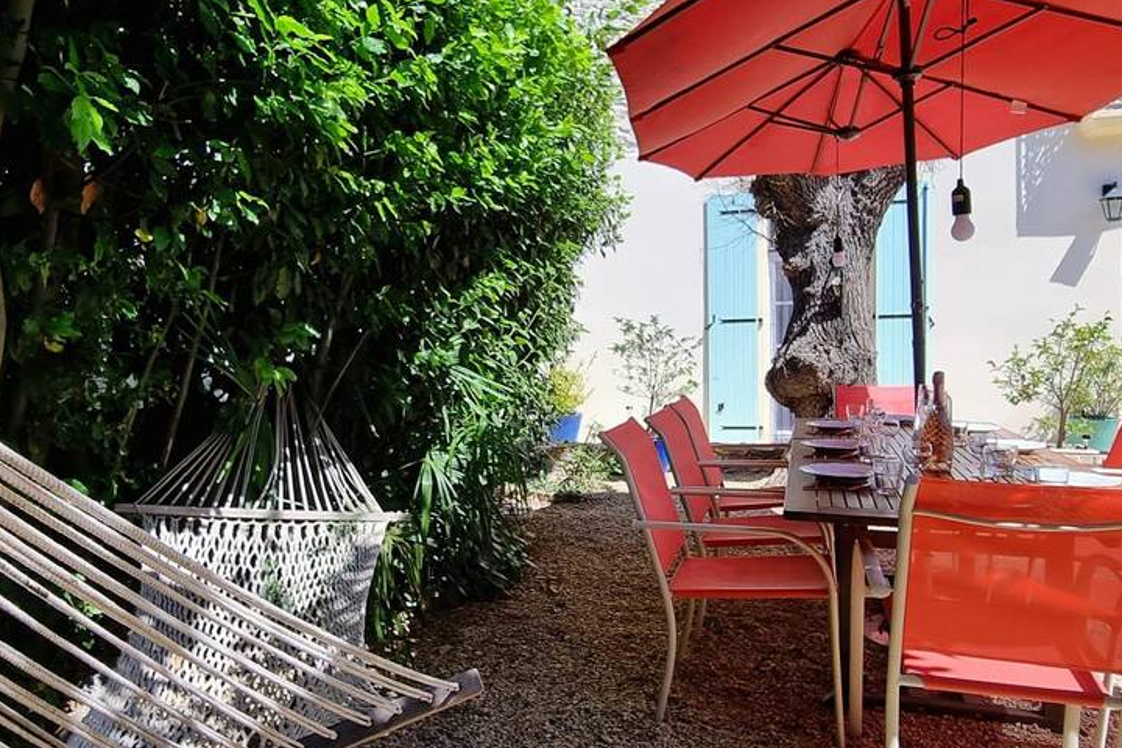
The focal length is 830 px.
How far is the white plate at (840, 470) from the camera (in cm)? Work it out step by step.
Edges: (799, 469), (873, 469)
Physical size: about 19.9 cm
Size in the image = 873 - 799 = 74 px
Depth = focal length * physical size / size in the image = 830 * 19.9 / 74 = 223.2 cm
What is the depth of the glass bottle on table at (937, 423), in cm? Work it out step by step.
Edges: (938, 370), (934, 475)
Physical size: about 28.9 cm
Size in the image = sqrt((938 - 934)^2 + (475 - 370)^2) = 105 px
Depth = focal length * physical size / size in the image = 830 * 28.9 / 105 = 228.4 cm
